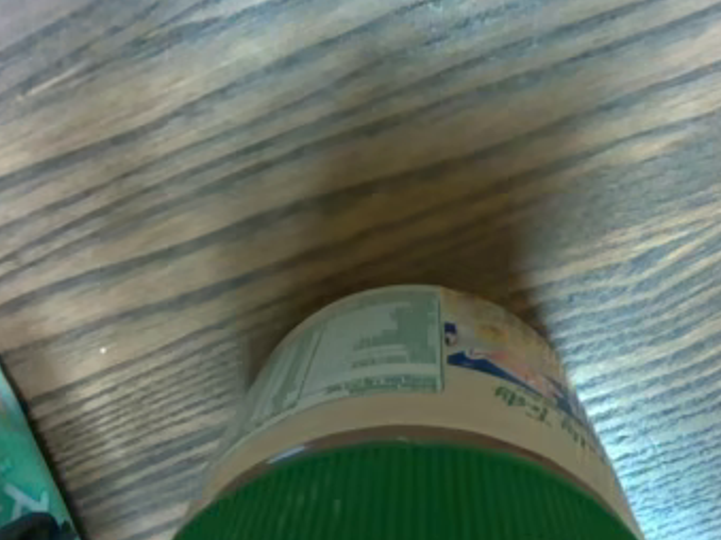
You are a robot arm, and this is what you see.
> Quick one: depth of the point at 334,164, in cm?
Depth: 13.0 cm.
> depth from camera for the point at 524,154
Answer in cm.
12.6 cm or so.
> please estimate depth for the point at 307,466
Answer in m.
Looks like 0.075 m.
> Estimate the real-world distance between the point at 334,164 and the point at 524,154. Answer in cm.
About 3.5 cm.
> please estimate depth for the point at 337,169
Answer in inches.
Close to 5.1 in.
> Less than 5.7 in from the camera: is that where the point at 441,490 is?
yes
